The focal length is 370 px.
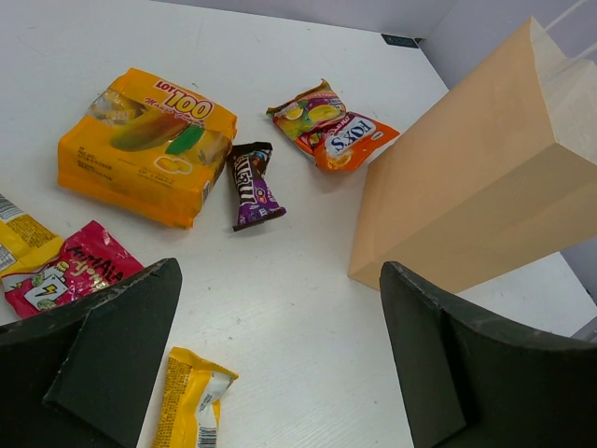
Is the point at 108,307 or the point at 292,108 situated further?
the point at 292,108

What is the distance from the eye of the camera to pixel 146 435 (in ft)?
0.989

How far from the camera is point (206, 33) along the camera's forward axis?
0.566 m

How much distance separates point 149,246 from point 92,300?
11.54 inches

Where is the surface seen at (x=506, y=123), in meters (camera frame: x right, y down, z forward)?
(0.182, -0.088, 0.308)

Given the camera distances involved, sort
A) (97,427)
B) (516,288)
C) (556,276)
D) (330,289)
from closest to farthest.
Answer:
(97,427)
(330,289)
(516,288)
(556,276)

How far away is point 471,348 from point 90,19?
59.3 cm

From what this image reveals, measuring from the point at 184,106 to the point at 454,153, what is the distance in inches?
11.41

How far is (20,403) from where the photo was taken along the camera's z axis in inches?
2.56

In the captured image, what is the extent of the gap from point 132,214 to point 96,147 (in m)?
0.080

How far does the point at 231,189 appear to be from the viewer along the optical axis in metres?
0.450

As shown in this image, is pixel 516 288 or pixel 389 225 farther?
pixel 516 288

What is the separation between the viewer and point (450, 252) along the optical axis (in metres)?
0.383

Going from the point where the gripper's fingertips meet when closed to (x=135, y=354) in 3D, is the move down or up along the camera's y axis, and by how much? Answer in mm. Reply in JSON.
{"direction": "down", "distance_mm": 21}

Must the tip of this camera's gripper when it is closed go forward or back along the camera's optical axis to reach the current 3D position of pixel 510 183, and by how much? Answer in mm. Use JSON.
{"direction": "forward", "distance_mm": 148}

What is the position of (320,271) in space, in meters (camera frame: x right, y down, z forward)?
(0.035, 0.053, 0.449)

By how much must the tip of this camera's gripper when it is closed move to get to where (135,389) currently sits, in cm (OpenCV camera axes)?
(-4.2, 3.2, -4.0)

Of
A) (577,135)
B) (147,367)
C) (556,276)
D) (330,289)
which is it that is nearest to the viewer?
(147,367)

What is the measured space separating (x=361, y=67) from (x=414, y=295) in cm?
69.0

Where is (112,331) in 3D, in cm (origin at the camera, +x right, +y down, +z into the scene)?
(-4.7, 2.7, 9.6)

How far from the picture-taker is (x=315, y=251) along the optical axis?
1.508ft

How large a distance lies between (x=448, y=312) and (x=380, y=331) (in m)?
0.378

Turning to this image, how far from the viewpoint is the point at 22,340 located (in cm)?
6.7

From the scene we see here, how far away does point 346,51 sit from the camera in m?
0.711

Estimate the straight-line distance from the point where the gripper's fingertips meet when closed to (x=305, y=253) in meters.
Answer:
0.304

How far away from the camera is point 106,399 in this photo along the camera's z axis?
0.093 m

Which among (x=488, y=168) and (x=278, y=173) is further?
(x=278, y=173)
